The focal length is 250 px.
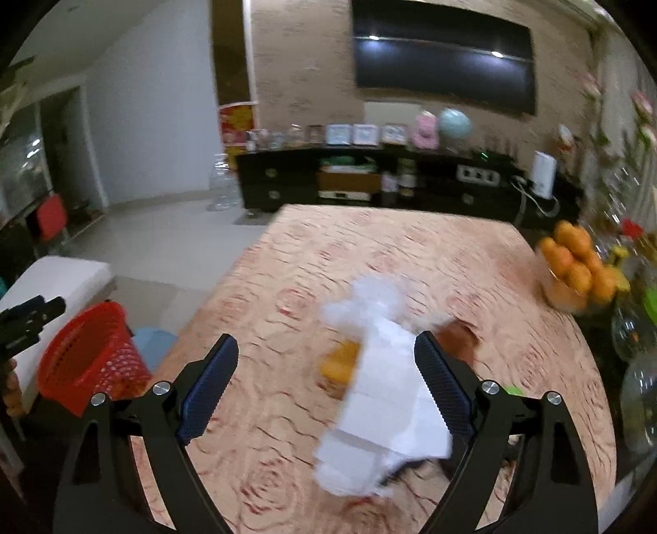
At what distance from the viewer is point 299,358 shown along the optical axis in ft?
0.966

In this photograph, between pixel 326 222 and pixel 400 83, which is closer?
pixel 326 222

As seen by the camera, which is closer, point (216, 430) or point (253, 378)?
point (216, 430)

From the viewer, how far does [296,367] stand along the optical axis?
28.4 centimetres

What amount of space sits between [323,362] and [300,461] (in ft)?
0.377

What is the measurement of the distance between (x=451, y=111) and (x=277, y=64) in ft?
3.956

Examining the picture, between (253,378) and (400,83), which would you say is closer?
(253,378)

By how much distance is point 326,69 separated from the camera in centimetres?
130.0

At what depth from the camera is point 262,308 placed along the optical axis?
0.366 m

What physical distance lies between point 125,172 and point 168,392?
332.4cm

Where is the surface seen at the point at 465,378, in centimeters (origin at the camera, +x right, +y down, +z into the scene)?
(4.9, 3.8, 7.4)

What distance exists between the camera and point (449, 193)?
1159 millimetres

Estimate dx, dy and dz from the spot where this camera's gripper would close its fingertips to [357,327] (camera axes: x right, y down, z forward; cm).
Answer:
(3.3, 2.5, 14.2)

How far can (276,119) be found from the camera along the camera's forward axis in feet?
5.188

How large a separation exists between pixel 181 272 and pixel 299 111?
1305 mm

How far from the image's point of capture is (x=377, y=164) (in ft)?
4.415

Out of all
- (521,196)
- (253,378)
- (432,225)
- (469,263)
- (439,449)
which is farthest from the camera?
(521,196)

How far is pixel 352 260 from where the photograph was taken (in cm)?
45.5

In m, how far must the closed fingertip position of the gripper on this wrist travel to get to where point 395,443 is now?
0.099

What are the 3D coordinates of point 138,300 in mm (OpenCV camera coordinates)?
(-936, 150, 1004)

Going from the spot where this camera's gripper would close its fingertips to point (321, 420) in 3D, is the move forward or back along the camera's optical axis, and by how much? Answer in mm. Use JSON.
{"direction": "forward", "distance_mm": 98}

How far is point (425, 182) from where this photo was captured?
117.5 centimetres

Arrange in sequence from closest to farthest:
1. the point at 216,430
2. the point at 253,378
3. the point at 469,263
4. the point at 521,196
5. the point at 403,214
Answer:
the point at 216,430 → the point at 253,378 → the point at 469,263 → the point at 403,214 → the point at 521,196

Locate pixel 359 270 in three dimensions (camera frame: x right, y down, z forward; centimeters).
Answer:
(5.6, 0.0, 42.8)

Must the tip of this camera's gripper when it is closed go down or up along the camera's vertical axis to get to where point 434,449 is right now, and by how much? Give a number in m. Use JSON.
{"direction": "down", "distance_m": 0.099}

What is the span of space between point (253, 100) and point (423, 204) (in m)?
1.409

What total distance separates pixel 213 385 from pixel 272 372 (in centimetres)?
21.0
